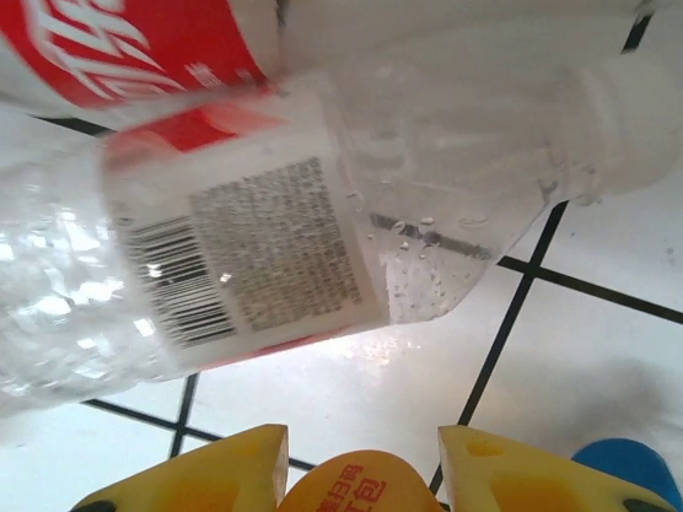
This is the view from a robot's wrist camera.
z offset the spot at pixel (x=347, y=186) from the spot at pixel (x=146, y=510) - 0.031 metres
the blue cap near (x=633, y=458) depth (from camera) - 0.144 metres
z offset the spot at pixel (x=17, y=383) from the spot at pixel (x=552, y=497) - 0.044 metres
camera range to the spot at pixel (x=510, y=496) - 0.068 metres
